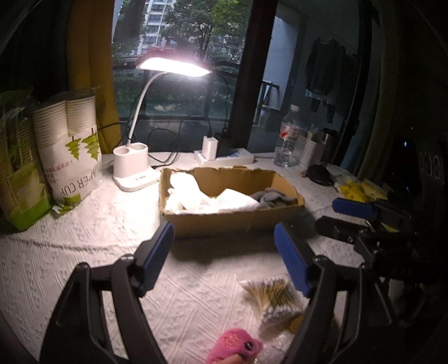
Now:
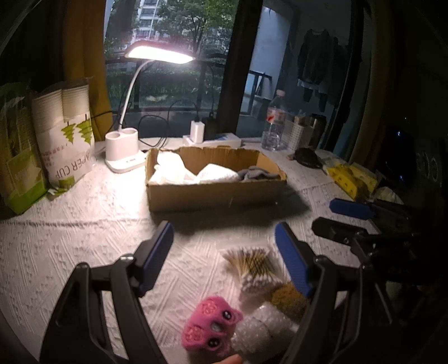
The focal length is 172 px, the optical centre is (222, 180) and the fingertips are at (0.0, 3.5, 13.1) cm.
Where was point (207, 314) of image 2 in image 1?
[230, 347]
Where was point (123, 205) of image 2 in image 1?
[135, 229]
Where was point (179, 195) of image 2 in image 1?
[196, 224]
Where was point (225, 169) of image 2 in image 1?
[244, 195]
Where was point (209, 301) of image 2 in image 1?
[231, 334]
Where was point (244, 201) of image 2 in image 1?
[261, 227]
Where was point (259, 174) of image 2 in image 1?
[276, 197]
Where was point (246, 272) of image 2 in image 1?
[267, 303]
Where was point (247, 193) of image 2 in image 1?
[265, 219]
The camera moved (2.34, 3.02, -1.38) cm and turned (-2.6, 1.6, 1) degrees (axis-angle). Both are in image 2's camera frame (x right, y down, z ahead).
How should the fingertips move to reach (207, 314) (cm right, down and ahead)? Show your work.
In image 1: (230, 347)
Lens distortion: too large to triangulate
Estimated depth ≈ 13.5 cm
Right of the camera ≈ -1.5 cm
Down from the camera ≈ 13.6 cm
From the fingertips = (right, down, depth) − fingertips = (-1.5, 13.6, 13.5) − (0.0, 3.5, 13.1) = (-1.5, 10.1, 0.4) cm
Between the fingers? no
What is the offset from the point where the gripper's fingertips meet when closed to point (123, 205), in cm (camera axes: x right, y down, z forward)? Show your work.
In image 1: (135, 229)
Lens distortion: too large to triangulate
Estimated depth ≈ 27.2 cm
Right of the camera ≈ -17.9 cm
Down from the camera ≈ 4.5 cm
From the fingertips = (right, down, depth) − fingertips = (-17.9, 4.5, 27.2) − (0.0, 3.5, 13.1) = (-17.9, 1.0, 14.1) cm
Between the fingers? no
